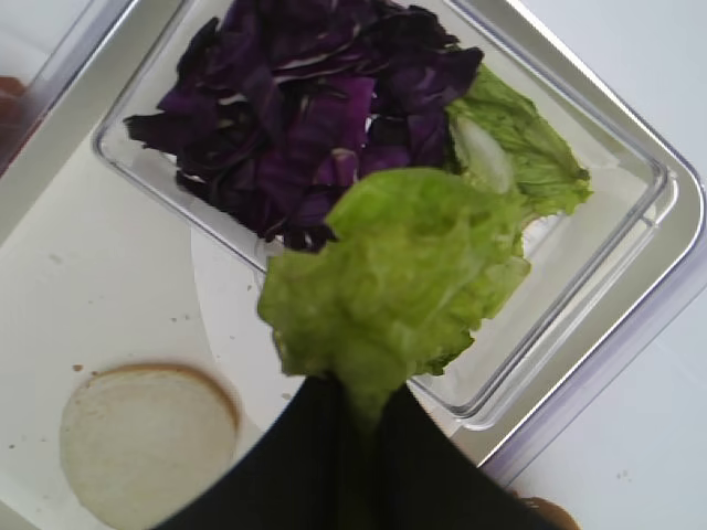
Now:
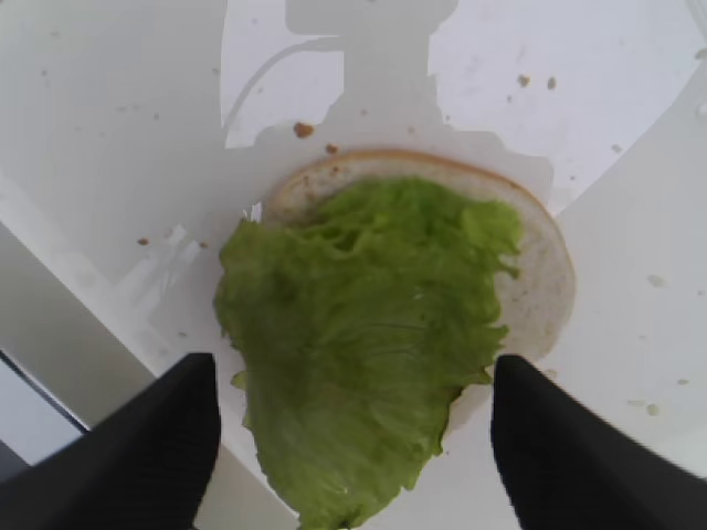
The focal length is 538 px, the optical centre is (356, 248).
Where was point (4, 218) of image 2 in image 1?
out of view
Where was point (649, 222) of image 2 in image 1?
[264, 368]
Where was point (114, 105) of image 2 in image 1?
out of view
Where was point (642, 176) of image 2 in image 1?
[248, 347]
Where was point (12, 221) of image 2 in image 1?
out of view
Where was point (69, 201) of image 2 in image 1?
out of view
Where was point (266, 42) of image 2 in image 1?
[46, 335]
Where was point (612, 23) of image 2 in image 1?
[200, 286]
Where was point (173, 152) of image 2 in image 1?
[14, 397]
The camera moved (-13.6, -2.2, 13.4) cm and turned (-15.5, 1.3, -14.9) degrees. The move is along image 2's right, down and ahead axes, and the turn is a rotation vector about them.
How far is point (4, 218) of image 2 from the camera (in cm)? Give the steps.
Match in image 1: out of view, so can't triangulate
Estimated depth ≈ 15.3 cm
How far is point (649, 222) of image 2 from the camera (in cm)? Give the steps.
Match in image 1: (264, 368)
Lens distortion: small
Without the rotation = (264, 368) rotated by (15.5, -1.3, 14.9) degrees = (244, 194)
Parallax in x = 244 − 649 = -405 px
Pixels from centre = 244 − 356 = -112 px
Depth = (focal length × move right − pixels from centre × move ahead) / parallax = (538 × (-13.6) − (-112) × 13.4) / (-405) = (-7316.8 − (-1500.8)) / (-405) = -5816 / (-405) = 14.4 cm
